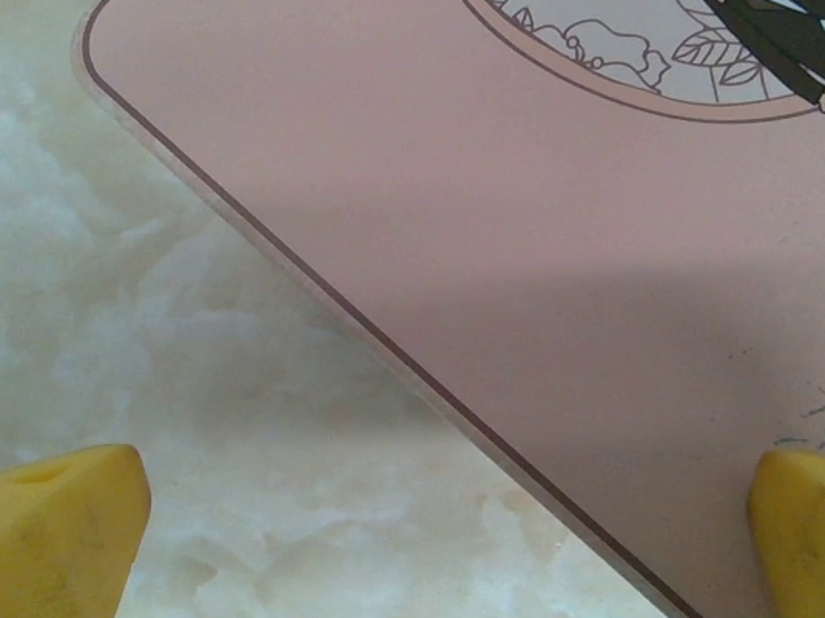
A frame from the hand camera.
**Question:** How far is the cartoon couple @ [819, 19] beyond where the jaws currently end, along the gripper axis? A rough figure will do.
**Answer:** Approximately 2 in.

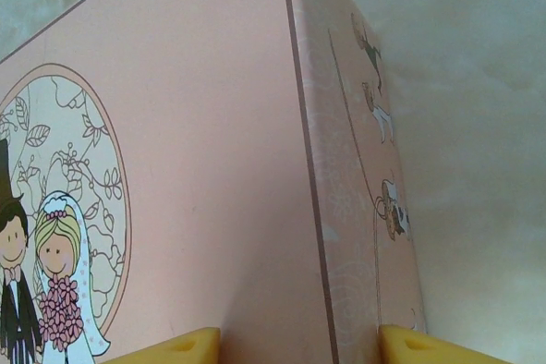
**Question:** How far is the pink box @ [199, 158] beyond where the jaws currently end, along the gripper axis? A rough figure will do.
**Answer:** Approximately 1 in.

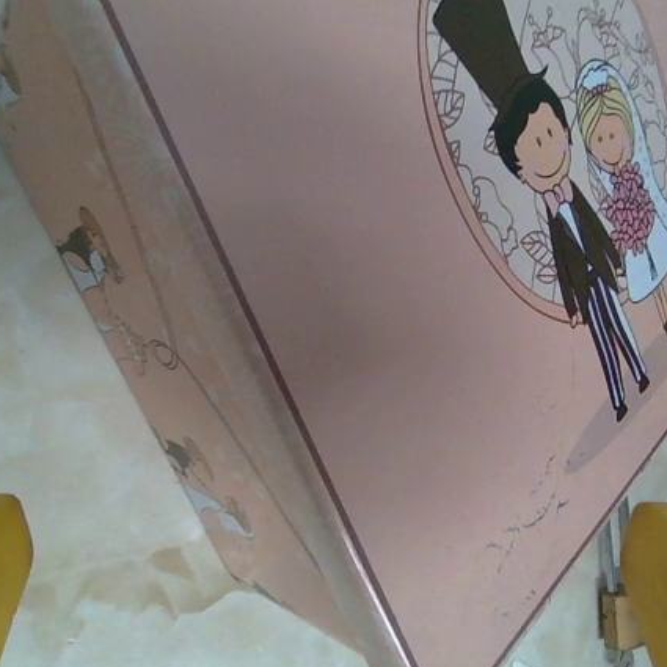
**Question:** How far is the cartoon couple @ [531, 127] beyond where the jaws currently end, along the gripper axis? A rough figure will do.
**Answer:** Approximately 4 in.

